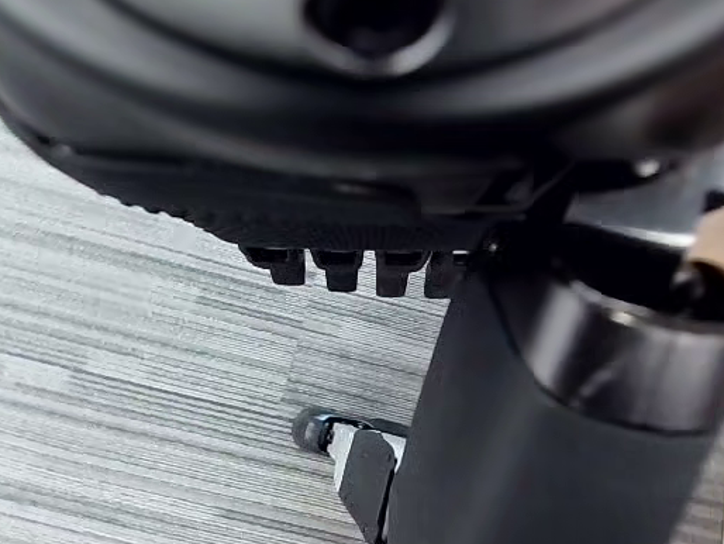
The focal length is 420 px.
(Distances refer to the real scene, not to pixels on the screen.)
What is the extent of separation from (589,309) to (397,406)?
517mm

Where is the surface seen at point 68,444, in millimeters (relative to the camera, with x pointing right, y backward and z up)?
(-358, -500, -210)

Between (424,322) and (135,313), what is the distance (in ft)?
1.241

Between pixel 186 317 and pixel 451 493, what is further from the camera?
pixel 186 317

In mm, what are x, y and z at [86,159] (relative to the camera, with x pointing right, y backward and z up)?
(-33, -53, 13)

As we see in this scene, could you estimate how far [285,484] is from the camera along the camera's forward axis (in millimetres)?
499

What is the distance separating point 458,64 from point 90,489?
624 millimetres

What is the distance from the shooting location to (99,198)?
0.587 meters

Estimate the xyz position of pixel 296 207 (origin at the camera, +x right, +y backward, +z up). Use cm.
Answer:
(-0.9, -6.3, 0.9)

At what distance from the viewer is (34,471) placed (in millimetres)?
489

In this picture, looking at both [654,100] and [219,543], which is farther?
[219,543]

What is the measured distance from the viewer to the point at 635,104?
0.137 feet

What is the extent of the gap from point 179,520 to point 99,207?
0.417 m

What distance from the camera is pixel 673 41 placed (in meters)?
0.038

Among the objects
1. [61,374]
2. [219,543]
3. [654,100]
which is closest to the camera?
[654,100]

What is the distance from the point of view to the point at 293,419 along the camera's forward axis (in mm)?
521

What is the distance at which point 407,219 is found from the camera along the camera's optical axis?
65 mm

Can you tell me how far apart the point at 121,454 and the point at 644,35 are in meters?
0.612

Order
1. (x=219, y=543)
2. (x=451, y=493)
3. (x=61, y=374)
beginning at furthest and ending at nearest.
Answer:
(x=61, y=374) → (x=219, y=543) → (x=451, y=493)

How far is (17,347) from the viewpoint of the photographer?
1.734 ft

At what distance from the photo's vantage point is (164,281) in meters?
0.562

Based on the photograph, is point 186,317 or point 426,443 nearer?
point 426,443

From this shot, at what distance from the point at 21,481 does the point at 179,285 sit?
295mm
